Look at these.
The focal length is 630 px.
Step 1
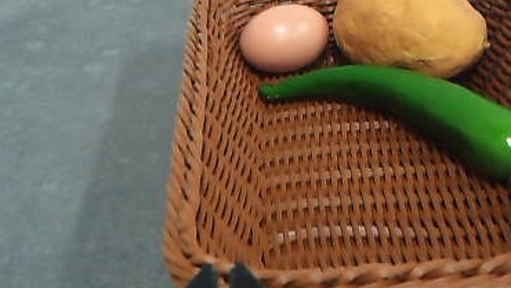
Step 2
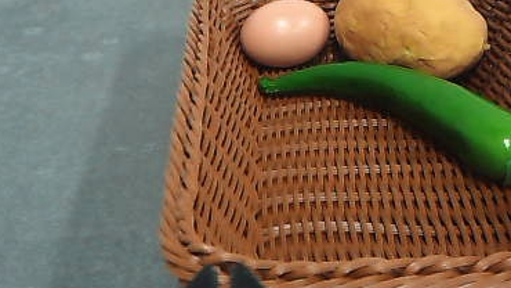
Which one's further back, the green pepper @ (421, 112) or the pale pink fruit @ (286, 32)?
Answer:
pale pink fruit
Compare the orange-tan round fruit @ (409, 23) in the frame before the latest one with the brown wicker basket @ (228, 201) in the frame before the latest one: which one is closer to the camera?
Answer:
brown wicker basket
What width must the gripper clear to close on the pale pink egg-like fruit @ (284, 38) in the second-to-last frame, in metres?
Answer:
0.057
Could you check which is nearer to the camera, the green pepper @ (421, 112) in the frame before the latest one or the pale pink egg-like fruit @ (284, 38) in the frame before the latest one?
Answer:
green pepper
